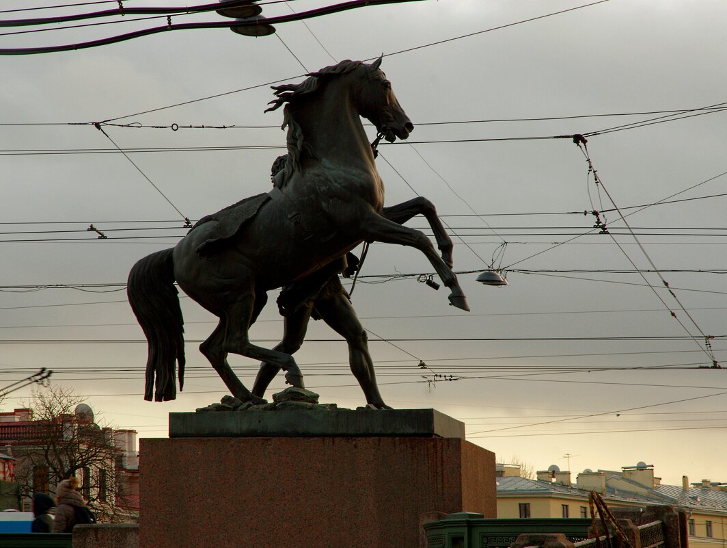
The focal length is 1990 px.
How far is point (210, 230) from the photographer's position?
46.6 ft

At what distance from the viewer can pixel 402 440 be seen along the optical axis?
12.8 m

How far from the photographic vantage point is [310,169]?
13875 mm

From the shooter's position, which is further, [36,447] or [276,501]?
[36,447]

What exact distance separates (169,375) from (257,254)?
1.22m

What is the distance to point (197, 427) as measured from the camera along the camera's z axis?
43.9ft

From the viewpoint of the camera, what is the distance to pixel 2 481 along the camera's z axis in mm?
47086

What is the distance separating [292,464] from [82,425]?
61462 millimetres

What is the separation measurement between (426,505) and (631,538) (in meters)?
1.37

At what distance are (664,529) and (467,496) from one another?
2.59 metres

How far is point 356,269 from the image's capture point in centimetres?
1491

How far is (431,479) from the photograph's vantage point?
1272cm

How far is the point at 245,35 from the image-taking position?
15.8m

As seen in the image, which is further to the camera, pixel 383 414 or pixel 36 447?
pixel 36 447

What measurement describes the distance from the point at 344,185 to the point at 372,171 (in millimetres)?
399

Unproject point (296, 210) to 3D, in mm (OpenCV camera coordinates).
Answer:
(-461, -440, 13781)

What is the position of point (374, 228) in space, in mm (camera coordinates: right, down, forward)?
(76, -303, 13363)

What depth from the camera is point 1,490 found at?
45.2 metres

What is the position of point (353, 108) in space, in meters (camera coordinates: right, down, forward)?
(-0.07, -1.18, 14.17)

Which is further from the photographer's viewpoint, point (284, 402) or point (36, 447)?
point (36, 447)

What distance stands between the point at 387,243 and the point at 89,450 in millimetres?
57271
